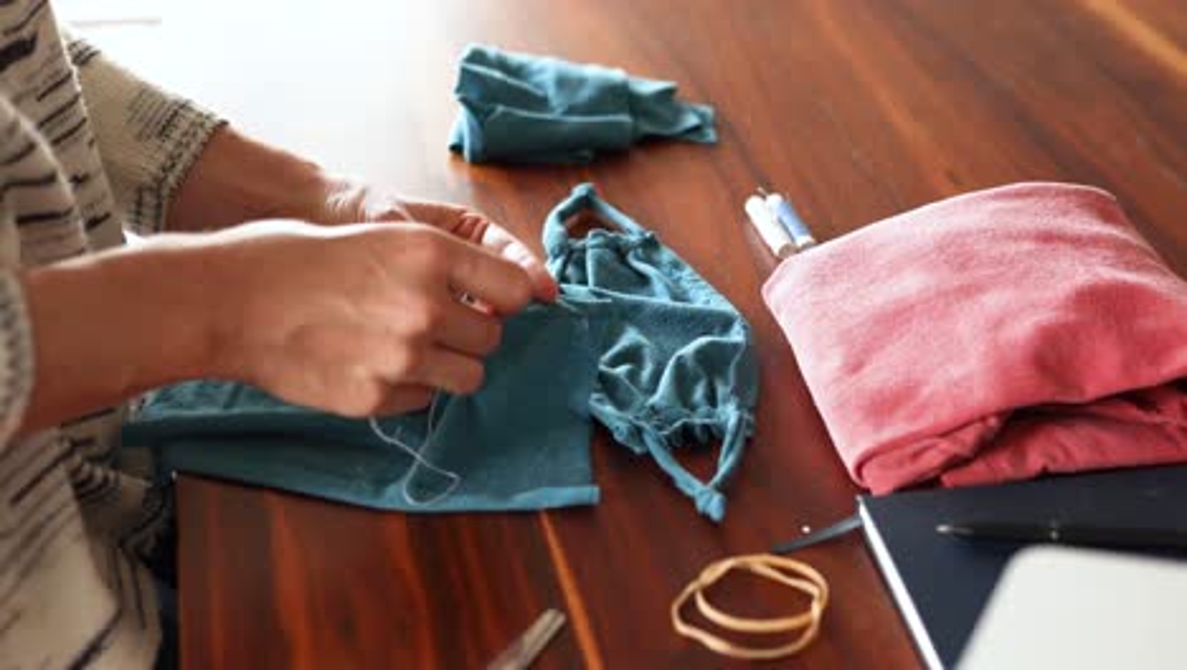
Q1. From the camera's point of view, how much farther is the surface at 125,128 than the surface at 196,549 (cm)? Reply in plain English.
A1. The surface at 125,128 sits deeper in the scene than the surface at 196,549, by 13.3 centimetres.

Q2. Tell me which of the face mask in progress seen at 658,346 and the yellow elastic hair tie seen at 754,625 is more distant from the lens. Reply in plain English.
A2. In this photo, of the face mask in progress seen at 658,346 and the yellow elastic hair tie seen at 754,625, the more distant one is the face mask in progress.

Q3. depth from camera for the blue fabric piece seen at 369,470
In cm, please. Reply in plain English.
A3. The depth of the blue fabric piece seen at 369,470 is 81.6 centimetres.

